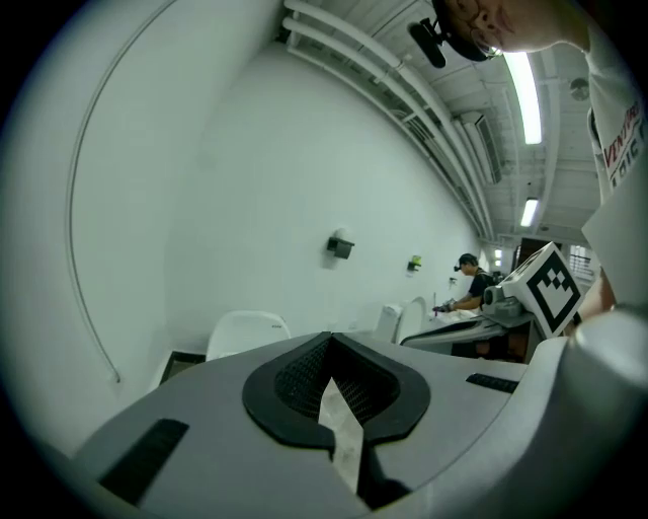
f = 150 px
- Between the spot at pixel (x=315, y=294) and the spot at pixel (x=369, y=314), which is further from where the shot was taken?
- I'd go with the spot at pixel (x=369, y=314).
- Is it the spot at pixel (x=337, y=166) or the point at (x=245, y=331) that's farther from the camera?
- I'd go with the spot at pixel (x=337, y=166).
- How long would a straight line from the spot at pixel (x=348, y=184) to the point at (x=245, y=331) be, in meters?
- About 1.195 m.
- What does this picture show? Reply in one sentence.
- A fisheye view of a white room with a gray surface and a black gripper in front, a person in a cap leaning in at the upper right, and another person working at a table in the background.
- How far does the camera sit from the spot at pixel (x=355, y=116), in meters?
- Its depth is about 1.056 m.
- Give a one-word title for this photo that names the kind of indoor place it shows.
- Workspace
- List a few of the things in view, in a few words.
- White chair, ceiling lights, pipes, patterned marker cube, people
